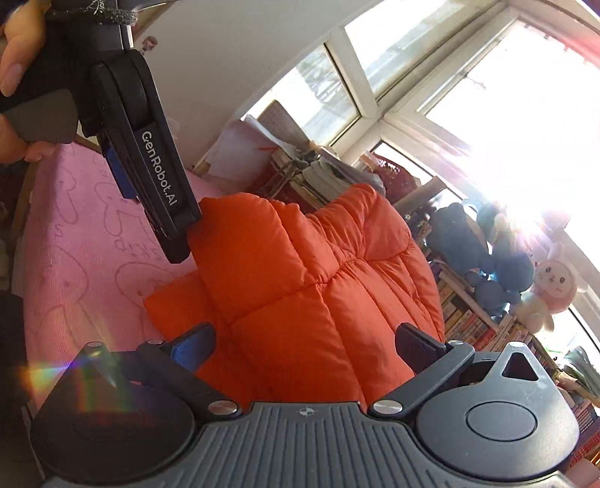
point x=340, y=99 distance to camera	798 mm
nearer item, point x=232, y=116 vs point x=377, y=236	point x=377, y=236
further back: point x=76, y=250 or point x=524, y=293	point x=524, y=293
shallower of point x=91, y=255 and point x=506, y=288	point x=91, y=255
